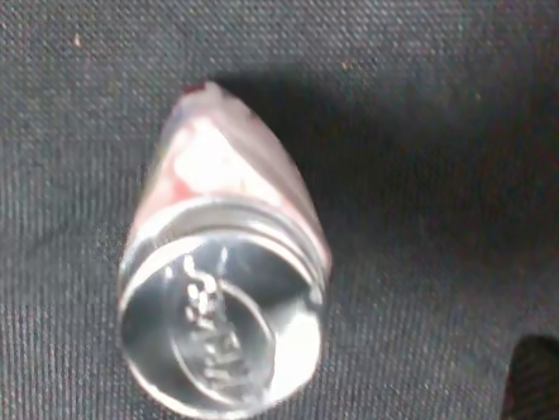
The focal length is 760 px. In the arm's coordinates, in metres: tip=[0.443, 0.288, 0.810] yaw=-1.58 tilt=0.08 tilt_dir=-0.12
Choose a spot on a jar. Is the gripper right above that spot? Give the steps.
Jar: pixel (223, 280)
Where the gripper would land: (242, 394)
Gap right in the picture ≈ -0.003 m
Gap up in the picture ≈ 0.022 m
Picture right, in the arm's axes = (cos(yaw), sin(yaw)) = (cos(-1.58), sin(-1.58)) = (-0.009, -1.000)
Picture up, in the arm's axes = (-sin(yaw), cos(yaw)) = (1.000, -0.009)
Move = gap right × picture right + gap up × picture up = -0.003 × (-0.009, -1.000) + 0.022 × (1.000, -0.009) = (0.022, 0.003) m
Goal = tip + move = (0.443, 0.288) + (0.022, 0.003) = (0.465, 0.291) m
Distance to move = √(0.022² + 0.003²) = 0.022 m
Lined up (within 0.02 m)? 0.022 ≥ 0.02, so no
